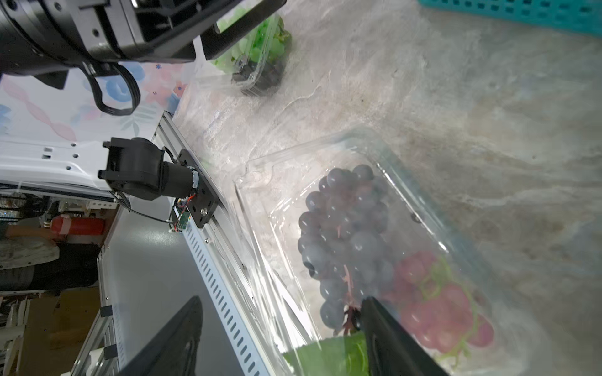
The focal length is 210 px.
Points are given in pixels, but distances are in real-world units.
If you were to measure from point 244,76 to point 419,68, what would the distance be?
0.846 ft

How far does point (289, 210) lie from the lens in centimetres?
32.3

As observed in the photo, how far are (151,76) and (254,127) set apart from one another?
0.423m

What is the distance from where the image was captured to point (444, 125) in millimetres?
223

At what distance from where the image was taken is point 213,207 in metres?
0.418

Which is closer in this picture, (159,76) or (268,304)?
(268,304)

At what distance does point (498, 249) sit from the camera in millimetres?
184

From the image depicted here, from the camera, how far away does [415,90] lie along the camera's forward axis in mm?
246

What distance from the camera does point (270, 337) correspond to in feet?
0.986

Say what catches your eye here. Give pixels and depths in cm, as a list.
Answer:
- container (286, 182): 33.6 cm

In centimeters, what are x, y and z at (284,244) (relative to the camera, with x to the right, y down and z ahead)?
(-1.0, 8.0, 31.7)

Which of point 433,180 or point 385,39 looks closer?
point 433,180

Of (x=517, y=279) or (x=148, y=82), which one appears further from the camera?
(x=148, y=82)

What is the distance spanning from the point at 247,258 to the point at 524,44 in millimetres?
407

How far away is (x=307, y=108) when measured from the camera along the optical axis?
1.109 ft

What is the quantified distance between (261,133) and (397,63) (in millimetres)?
234

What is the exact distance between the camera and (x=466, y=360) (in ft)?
0.600

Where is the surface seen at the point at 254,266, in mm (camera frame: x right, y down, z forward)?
(-60, 120, 344)
